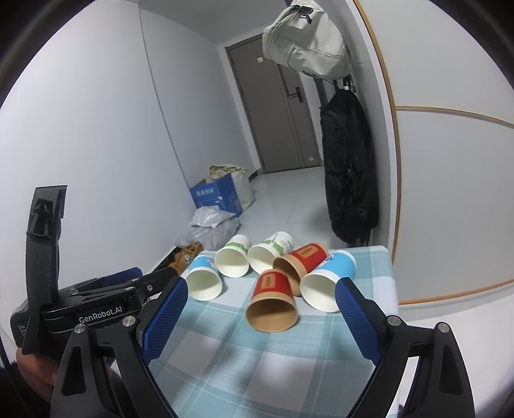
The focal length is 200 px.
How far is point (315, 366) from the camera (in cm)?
19.2
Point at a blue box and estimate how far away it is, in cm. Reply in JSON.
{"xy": [220, 193], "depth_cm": 148.3}
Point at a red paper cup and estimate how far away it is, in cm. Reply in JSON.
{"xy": [272, 311], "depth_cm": 27.9}
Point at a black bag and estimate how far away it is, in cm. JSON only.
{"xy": [350, 170], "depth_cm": 47.4}
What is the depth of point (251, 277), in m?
0.386
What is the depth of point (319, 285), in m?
0.280
